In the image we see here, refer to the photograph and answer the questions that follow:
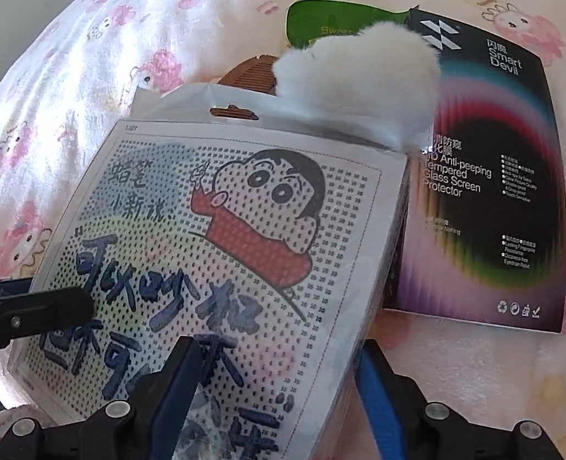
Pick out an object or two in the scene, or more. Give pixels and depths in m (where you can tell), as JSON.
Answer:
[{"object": "black screen-protector box", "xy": [484, 188], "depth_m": 0.141}, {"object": "white fluffy pom-pom", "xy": [358, 73]}]

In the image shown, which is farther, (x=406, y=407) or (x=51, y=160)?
(x=51, y=160)

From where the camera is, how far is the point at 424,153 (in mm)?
148

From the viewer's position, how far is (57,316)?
0.13m

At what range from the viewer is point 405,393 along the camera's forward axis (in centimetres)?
8.2

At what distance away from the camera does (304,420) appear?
11.0cm

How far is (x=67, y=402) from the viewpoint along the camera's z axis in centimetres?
13.4

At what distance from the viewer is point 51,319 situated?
0.13 meters

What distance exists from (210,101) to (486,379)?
0.689 feet

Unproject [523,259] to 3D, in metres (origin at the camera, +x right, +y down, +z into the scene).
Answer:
(0.115, 0.011, 0.131)

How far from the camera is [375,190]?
140 millimetres

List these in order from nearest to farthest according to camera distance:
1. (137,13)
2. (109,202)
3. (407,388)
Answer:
(407,388) < (109,202) < (137,13)

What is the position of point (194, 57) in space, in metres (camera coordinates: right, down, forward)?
(-0.078, -0.157, 0.270)

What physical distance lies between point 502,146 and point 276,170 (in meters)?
0.12

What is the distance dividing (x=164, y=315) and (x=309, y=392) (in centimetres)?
7.1

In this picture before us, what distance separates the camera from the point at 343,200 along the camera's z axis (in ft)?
0.46

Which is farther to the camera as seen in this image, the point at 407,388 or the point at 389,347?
the point at 389,347

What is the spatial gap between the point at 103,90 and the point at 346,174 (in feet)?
0.92
